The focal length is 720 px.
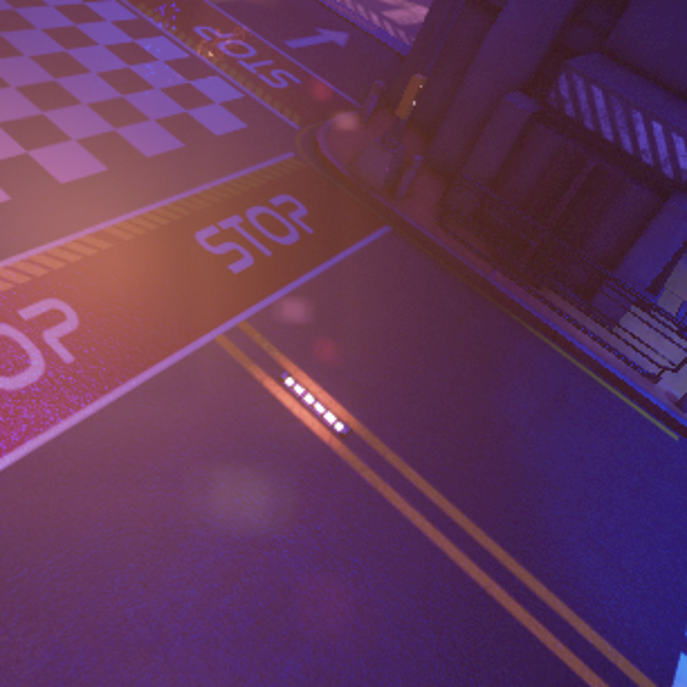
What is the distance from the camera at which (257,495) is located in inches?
351

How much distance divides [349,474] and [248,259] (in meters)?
3.96

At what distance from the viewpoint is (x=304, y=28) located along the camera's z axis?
19.2 metres

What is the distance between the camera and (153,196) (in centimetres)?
1182

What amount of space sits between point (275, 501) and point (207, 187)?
6.05m

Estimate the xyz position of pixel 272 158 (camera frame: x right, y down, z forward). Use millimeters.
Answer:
(-1437, -3766, 13953)

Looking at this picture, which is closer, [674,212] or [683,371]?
[674,212]

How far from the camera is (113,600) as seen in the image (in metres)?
7.57

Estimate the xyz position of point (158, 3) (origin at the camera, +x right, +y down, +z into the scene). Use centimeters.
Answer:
(-477, -871, 1695)

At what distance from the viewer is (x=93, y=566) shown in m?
7.70

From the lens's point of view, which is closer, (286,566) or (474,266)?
(286,566)

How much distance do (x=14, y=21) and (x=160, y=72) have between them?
125 inches

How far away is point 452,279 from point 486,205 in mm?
1970

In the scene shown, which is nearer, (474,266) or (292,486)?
(292,486)

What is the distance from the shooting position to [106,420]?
878 cm

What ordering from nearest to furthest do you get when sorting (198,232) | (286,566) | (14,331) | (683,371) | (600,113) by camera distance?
(286,566)
(14,331)
(198,232)
(600,113)
(683,371)

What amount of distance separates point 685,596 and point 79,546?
7.72 metres

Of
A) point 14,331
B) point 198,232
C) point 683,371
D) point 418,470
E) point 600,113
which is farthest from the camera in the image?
point 683,371

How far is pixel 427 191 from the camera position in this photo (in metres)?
14.9

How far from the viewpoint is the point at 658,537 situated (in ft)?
35.9

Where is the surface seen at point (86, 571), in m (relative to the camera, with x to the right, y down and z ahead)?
(-2.57, 2.16, 7.64)

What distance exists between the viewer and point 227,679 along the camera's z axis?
24.8 feet

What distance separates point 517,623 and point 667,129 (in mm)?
8329
